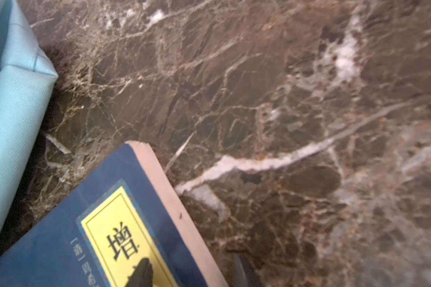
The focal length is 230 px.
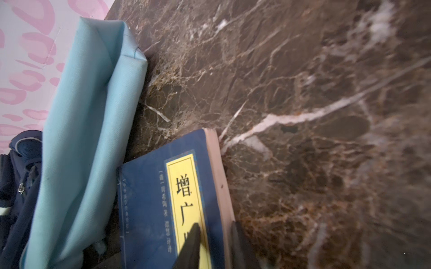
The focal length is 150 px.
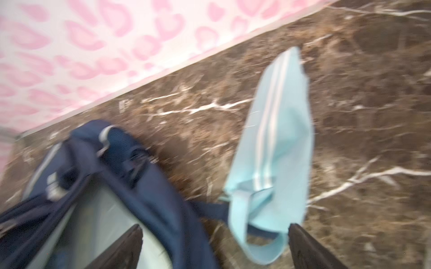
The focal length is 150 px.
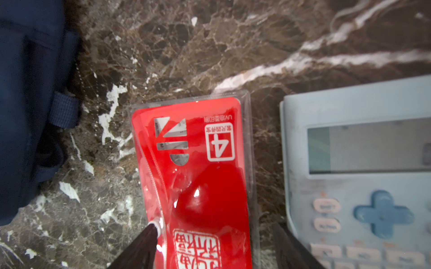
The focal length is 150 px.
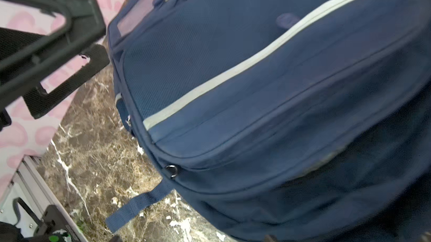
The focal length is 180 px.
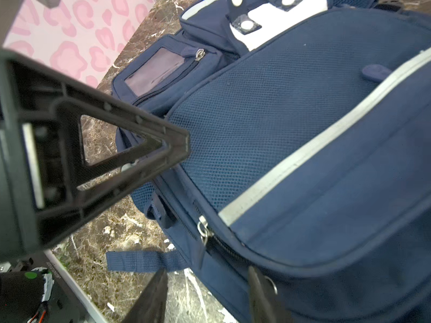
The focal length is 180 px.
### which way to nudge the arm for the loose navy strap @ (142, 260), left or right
Left

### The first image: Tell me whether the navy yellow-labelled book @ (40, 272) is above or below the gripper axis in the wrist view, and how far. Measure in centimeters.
Down: 3.1 cm

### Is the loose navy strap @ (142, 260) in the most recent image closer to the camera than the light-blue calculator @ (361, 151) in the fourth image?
No

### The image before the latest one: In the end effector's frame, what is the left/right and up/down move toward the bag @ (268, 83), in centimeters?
Right: 6.0 cm / up: 5.8 cm

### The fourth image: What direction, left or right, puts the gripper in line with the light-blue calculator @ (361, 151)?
Right

